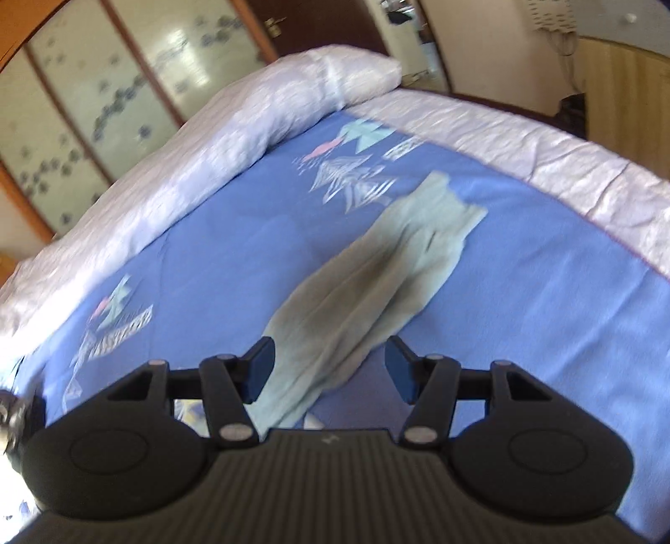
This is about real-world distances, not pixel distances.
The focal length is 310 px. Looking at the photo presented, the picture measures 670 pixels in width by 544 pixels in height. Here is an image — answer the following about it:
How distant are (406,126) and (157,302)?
0.517 m

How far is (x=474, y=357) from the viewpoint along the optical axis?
0.194 m

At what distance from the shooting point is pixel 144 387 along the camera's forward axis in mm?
76

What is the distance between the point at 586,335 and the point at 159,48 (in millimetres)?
2251

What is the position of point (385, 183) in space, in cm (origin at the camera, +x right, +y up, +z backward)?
(7.6, 11.3, -39.5)

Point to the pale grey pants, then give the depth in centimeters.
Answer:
(369, 272), 26.9 centimeters

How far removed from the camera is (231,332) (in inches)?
13.04

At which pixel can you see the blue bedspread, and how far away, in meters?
(523, 301), 0.202 meters

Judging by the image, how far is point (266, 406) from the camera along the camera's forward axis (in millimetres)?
226

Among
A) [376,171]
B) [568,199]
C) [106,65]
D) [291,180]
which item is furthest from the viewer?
[106,65]

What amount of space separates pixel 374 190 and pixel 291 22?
2.130 metres

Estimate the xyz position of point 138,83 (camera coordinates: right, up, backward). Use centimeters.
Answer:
(-120.2, 118.7, -146.2)

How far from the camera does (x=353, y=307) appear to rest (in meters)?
0.245

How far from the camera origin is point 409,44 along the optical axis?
6.879 feet

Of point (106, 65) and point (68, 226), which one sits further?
point (68, 226)

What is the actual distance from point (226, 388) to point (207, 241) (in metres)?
0.490

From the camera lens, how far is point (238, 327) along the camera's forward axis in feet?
1.095

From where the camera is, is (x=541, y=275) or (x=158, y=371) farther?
(x=541, y=275)

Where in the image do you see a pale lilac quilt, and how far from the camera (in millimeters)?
(235,125), 619 millimeters

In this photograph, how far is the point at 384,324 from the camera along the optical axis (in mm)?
242
